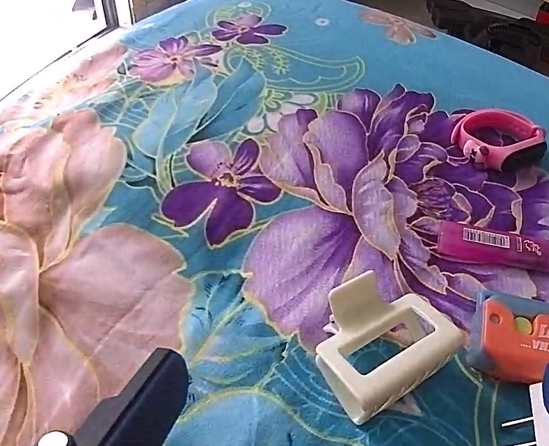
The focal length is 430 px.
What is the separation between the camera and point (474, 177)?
24.7 centimetres

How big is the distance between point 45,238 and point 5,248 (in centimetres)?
2.9

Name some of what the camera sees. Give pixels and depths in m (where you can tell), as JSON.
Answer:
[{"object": "pink watch", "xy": [501, 139]}, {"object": "purple highlighter", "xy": [504, 247], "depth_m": 0.201}, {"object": "orange utility knife", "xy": [536, 339], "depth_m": 0.156}]

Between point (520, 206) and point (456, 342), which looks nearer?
point (456, 342)

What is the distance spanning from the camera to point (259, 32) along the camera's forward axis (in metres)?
0.37

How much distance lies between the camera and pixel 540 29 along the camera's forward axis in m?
1.01

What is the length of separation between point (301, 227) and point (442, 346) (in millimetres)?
101

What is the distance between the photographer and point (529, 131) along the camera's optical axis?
0.828 ft

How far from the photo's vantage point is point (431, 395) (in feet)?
0.54

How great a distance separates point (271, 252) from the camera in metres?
0.22

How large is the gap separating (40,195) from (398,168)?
22.6cm

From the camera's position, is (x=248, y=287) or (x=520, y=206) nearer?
(x=248, y=287)

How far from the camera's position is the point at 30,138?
10.67 inches

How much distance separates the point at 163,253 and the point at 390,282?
4.60 inches

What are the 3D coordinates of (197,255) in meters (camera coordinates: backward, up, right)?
(-0.219, -0.016, -0.040)

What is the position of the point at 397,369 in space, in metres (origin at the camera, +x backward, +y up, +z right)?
(-0.145, -0.054, 0.043)

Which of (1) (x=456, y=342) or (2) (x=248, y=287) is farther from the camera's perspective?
(2) (x=248, y=287)

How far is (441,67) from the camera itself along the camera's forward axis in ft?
1.06
